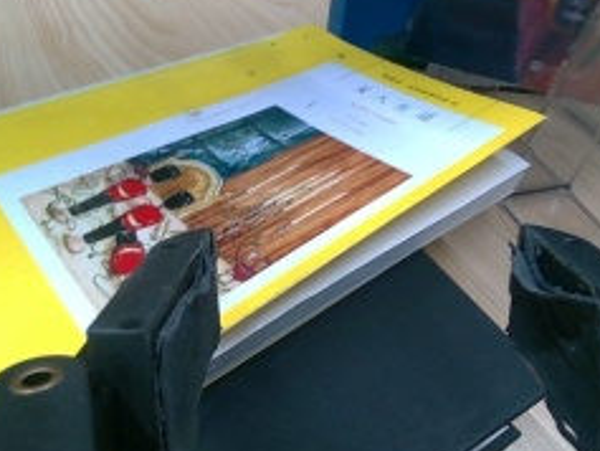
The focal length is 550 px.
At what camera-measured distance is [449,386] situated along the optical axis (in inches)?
6.58

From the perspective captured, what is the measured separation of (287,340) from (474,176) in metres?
0.102

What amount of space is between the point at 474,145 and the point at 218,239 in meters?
0.105

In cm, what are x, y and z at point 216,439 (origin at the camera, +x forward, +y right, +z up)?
(15.1, -2.3, -5.9)

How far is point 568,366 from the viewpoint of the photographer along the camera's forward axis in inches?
3.17

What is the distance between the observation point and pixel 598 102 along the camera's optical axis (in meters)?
0.255

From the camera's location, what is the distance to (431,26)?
1.076ft

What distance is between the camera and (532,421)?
20.3 cm

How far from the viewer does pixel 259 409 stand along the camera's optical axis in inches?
6.23

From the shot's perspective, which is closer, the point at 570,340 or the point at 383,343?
the point at 570,340

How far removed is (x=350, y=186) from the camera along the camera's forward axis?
194mm

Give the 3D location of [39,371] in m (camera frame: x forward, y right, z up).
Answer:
(0.067, -0.031, -0.018)

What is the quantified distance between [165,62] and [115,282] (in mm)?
226

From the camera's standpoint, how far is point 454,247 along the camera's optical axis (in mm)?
261

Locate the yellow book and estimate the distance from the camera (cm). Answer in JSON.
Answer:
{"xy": [168, 176], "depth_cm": 19.9}

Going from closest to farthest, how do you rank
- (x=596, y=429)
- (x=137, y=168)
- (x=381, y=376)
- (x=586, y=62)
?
(x=596, y=429)
(x=381, y=376)
(x=137, y=168)
(x=586, y=62)

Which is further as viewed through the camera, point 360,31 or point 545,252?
point 360,31

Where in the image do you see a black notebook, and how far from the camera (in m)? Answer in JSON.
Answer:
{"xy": [355, 416], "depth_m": 0.158}

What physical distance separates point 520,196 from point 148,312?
0.257 meters
